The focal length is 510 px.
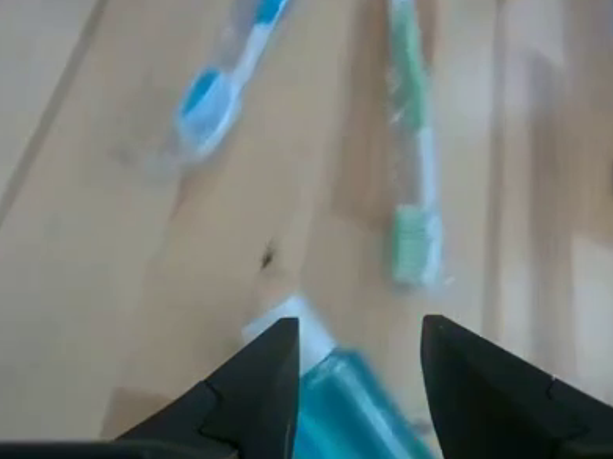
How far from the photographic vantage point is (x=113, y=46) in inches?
6.72

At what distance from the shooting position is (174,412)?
0.209 feet

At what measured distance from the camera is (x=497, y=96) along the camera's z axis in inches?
9.80

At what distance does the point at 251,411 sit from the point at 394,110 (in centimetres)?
17.2

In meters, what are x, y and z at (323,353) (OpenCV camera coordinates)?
(0.006, 0.040, 0.161)

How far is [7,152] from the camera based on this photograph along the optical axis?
14.5cm

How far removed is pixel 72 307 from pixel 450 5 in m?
0.226

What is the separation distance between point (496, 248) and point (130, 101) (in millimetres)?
153

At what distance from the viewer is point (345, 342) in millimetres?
169

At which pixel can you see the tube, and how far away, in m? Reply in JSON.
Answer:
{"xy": [364, 447], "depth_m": 0.142}

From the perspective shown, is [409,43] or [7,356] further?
[409,43]

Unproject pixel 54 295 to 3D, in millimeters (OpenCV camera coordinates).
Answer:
(-68, 18, 137)

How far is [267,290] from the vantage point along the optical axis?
16.3 cm

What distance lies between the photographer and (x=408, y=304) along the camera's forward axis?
18.4cm

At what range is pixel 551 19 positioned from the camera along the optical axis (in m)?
0.295

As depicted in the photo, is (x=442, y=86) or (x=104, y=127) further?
(x=442, y=86)

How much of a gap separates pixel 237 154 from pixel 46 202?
61 millimetres
